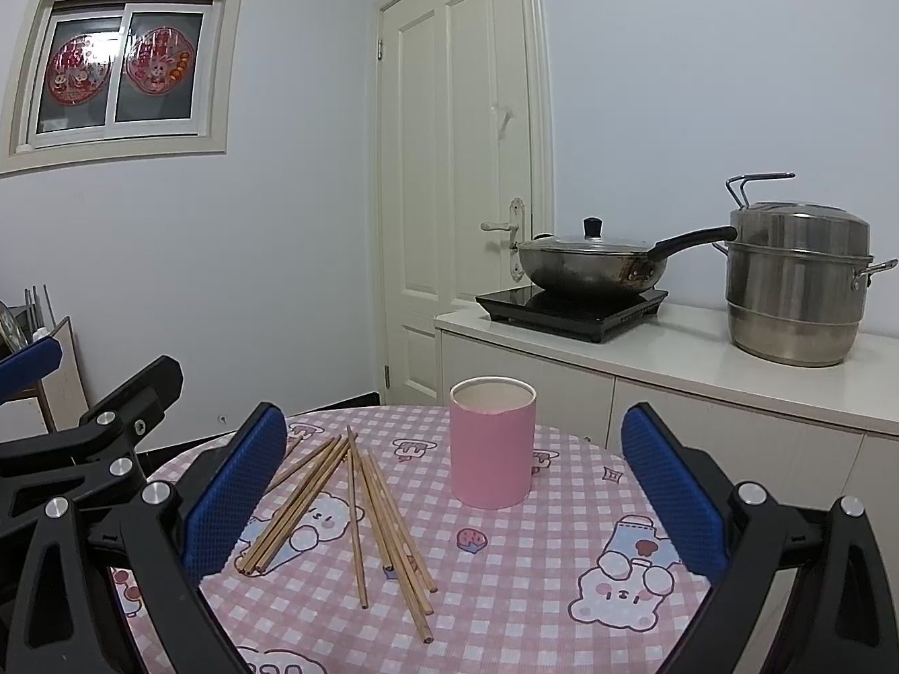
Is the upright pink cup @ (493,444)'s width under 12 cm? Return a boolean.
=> True
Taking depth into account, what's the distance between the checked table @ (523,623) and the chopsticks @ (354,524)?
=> 17.4 cm
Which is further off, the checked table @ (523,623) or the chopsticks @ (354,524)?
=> The chopsticks
